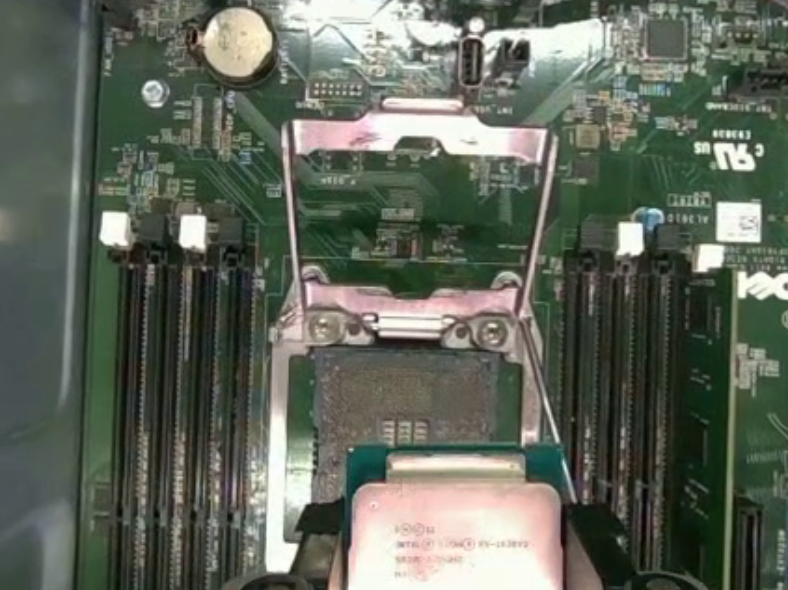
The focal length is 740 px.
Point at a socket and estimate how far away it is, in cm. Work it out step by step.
Pixel: (399, 417)
Endpoints: (313, 421), (520, 421)
Apparent size = 520 - 313 = 207 px
Real size: about 5.8 cm
Depth = focal length * real size / apparent size = 740 * 5.8 / 207 = 20.7 cm
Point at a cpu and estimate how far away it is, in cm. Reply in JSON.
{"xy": [444, 561], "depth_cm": 13.8}
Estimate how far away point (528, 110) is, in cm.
21.4
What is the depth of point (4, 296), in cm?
17.0
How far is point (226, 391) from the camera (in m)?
0.208
